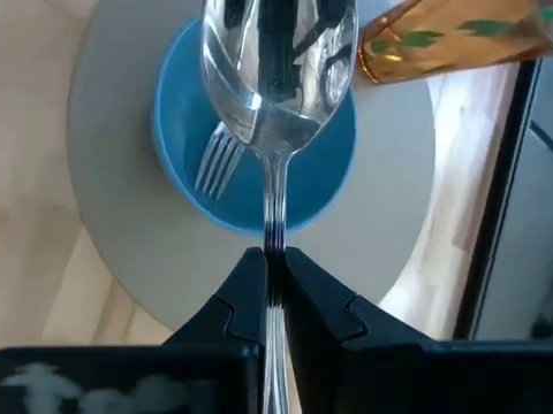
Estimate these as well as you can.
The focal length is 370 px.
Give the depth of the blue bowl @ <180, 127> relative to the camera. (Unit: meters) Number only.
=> 0.269
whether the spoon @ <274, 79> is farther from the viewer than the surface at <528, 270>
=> No
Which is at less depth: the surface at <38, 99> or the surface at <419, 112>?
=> surface at <38, 99>
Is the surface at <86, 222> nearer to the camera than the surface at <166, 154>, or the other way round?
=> surface at <166, 154>
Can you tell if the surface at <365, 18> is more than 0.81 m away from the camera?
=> No
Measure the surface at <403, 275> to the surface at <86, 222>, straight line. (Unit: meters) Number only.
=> 0.333
